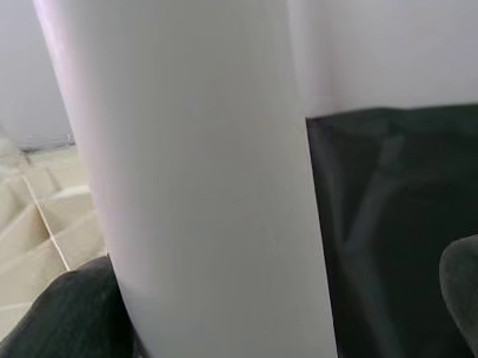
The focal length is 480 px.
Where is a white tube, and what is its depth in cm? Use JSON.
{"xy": [167, 37], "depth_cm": 6.0}
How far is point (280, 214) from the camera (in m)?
0.068
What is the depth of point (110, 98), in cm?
6.3
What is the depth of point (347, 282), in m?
0.295
